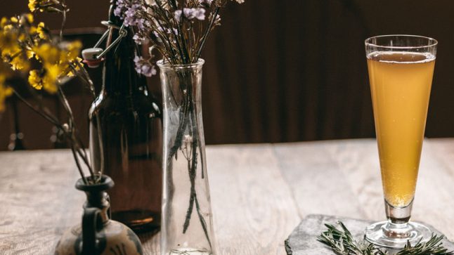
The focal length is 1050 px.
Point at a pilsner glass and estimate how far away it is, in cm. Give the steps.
Position in the image: (399, 128)
Endpoints: (397, 246), (401, 35)
Apparent size = √((401 − 397)² + (246 − 35)²) = 211 px
Actual size ≈ 20.6 cm
Depth = focal length × actual size ÷ apparent size = 1050 × 20.6 ÷ 211 = 102.5 cm
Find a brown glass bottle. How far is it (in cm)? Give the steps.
Position in the image: (127, 137)
Endpoints: (112, 6), (140, 232)
Apparent size = √((140 − 112)² + (232 − 6)²) = 228 px
Actual size ≈ 23.0 cm
Depth = focal length × actual size ÷ apparent size = 1050 × 23.0 ÷ 228 = 105.9 cm
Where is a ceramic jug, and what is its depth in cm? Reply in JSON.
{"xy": [99, 254], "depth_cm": 88.9}
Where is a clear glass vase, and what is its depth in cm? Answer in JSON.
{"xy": [185, 170], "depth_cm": 100.3}
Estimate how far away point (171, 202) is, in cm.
100.8
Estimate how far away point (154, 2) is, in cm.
92.9
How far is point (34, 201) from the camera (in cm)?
117.4
